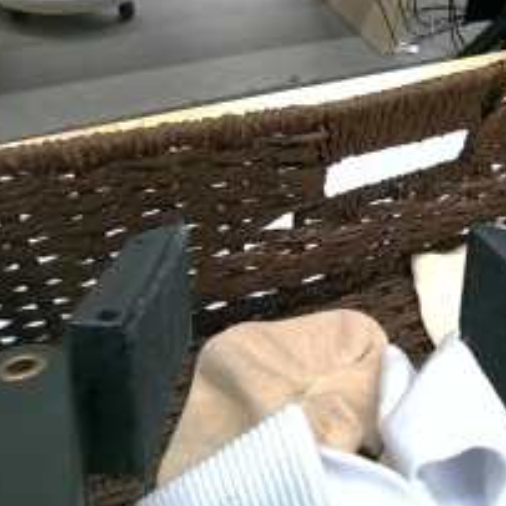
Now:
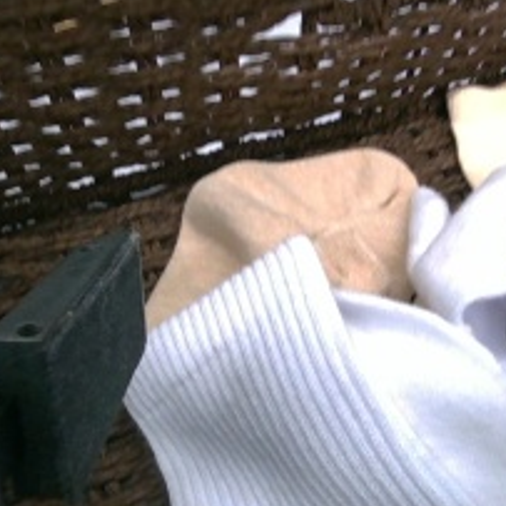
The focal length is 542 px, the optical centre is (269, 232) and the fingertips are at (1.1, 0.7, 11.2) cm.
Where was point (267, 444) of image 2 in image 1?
out of view
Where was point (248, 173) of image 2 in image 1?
[249, 332]
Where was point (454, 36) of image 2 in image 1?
[415, 218]
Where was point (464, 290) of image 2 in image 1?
[418, 455]
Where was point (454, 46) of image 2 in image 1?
[415, 224]
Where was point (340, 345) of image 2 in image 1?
[324, 498]
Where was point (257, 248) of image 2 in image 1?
[259, 404]
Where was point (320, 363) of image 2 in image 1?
out of view
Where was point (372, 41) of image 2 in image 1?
[349, 228]
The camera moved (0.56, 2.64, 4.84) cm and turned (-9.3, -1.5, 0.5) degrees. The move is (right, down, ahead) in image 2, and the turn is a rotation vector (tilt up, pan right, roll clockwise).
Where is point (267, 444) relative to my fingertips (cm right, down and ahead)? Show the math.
In image 1: out of view, so can't triangulate
Depth ~ 12.5 cm
Right of the camera = (x - centre x) * depth / focal length = (267 - 269) * 12.5 / 542 = 0.0 cm
Down from the camera = (y - centre y) * depth / focal length = (444 - 232) * 12.5 / 542 = 4.9 cm
From the fingertips = (right, down, depth) - fingertips = (0.0, 4.9, 12.5) - (1.1, 0.7, 11.2) = (-1.1, 4.2, 1.3) cm
Would the fingertips close on that exact spot? no
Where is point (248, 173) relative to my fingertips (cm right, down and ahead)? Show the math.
In image 1: (249, 332)
Lens distortion: small
Corrected for the turn = (249, 332) rotated by (9.3, 1.5, -0.5) degrees = (264, 243)
Shift in y = 243 - 173 = 70 px
Pixels from centre = 243 - 232 = 11 px
Depth = (focal length * move down - pixels from centre * move ahead) / shift = (542 * 2.64 - 11 * 4.84) / 70 = (1430.88 - 53.24) / 70 = 1377.64 / 70 = 19.7 cm
Right of the camera = (x - centre x) * depth / focal length = (248 - 269) * 19.7 / 542 = -0.8 cm
Down from the camera = (y - centre y) * depth / focal length = (173 - 232) * 19.7 / 542 = -2.1 cm
From the fingertips = (right, down, depth) - fingertips = (-0.8, -2.1, 19.7) - (1.1, 0.7, 11.2) = (-1.9, -2.8, 8.5) cm
Would the fingertips close on that exact spot? no
